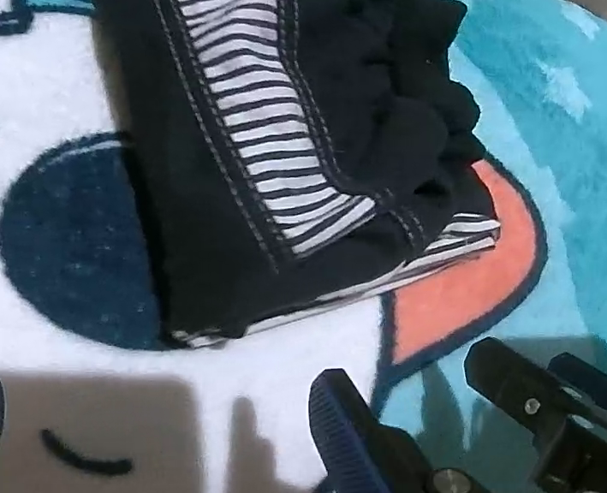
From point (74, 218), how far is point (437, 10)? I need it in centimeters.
18.0cm
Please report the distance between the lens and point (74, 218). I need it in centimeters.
18.8cm
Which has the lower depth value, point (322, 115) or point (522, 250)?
point (322, 115)
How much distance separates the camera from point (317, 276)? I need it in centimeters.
17.4cm
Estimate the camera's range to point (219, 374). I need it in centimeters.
18.5cm
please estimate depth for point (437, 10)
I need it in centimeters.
21.4cm
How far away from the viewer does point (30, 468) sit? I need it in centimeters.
14.9cm
